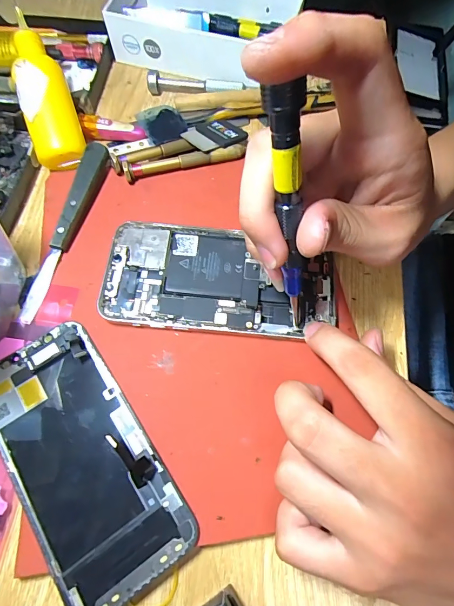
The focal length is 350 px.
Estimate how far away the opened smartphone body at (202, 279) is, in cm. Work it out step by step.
Opposite edges: (104, 273), (334, 293)
Physical size across the line of sight ≈ 14.7 cm
Size in pixels = √((334 - 104)² + (293 - 273)²) = 231 px
Depth = focal length · physical size / size in pixels = 350 · 14.7 / 231 = 22.3 cm
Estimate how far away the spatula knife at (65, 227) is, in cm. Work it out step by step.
Opposite edges: (103, 144), (25, 325)
Physical size across the line of sight ≈ 13.2 cm
Size in pixels = √((103 - 25)² + (325 - 144)²) = 197 px
Depth = focal length · physical size / size in pixels = 350 · 13.2 / 197 = 23.5 cm
